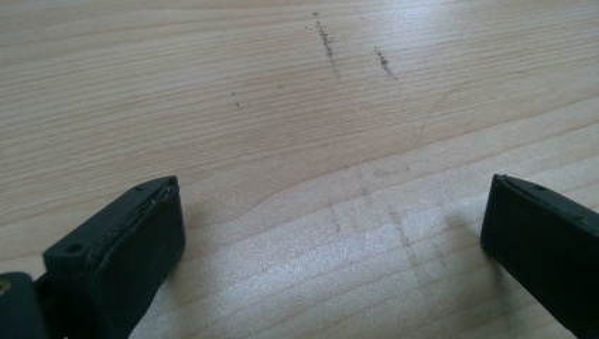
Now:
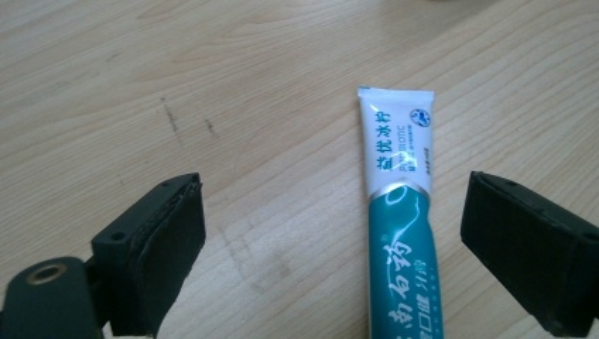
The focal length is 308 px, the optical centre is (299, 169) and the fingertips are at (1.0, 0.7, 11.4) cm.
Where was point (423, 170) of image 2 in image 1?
out of view
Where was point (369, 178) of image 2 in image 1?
out of view
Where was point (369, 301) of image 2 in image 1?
out of view
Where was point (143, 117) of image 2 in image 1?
[284, 30]
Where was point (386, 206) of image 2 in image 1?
out of view
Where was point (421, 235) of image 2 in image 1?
out of view
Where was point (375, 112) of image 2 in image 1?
out of view
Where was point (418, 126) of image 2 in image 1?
out of view
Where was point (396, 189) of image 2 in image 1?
out of view
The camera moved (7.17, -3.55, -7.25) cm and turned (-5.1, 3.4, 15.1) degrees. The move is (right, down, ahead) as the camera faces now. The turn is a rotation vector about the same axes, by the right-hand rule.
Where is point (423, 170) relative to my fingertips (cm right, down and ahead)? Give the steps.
In image 1: out of view, so can't triangulate
Depth by eye ≈ 16.3 cm
Right of the camera = (x − centre x) × depth / focal length = (423 − 299) × 16.3 / 308 = 6.6 cm
Down from the camera = (y − centre y) × depth / focal length = (170 − 169) × 16.3 / 308 = 0.1 cm
From the fingertips = (right, down, depth) − fingertips = (6.6, 0.1, 16.3) − (1.0, 0.7, 11.4) = (5.6, -0.6, 4.9) cm
Would closing now pinch that exact spot? no
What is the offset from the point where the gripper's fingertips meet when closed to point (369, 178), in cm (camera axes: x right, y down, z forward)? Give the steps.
In image 1: out of view, so can't triangulate
Depth by eye ≈ 16.5 cm
Right of the camera = (x − centre x) × depth / focal length = (369 − 299) × 16.5 / 308 = 3.8 cm
Down from the camera = (y − centre y) × depth / focal length = (178 − 169) × 16.5 / 308 = 0.5 cm
From the fingertips = (right, down, depth) − fingertips = (3.8, 0.5, 16.5) − (1.0, 0.7, 11.4) = (2.8, -0.2, 5.1) cm
Would closing now pinch that exact spot? no
